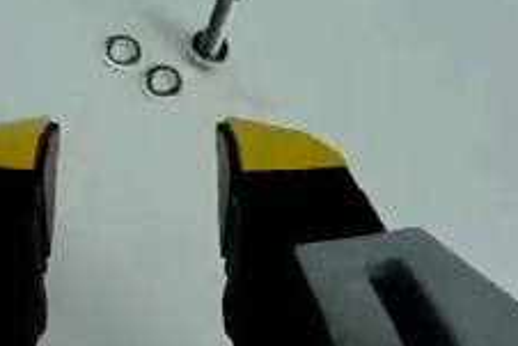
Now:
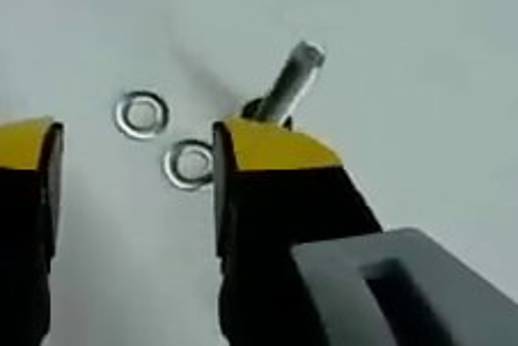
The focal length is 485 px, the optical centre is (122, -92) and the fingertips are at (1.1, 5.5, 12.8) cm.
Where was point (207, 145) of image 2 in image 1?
[171, 69]
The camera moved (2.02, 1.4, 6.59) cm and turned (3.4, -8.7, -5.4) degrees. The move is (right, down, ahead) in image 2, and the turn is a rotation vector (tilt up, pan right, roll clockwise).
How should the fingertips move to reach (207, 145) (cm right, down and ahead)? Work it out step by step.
Match in image 1: (171, 69)
Lens distortion: too large to triangulate
Depth ≈ 15.2 cm
Right of the camera ≈ 3.0 cm
Down from the camera ≈ 8.2 cm
Offset = (right, down, depth) - fingertips = (3.0, 8.2, 15.2) - (1.1, 5.5, 12.8) = (1.9, 2.7, 2.4) cm
Between the fingers? no
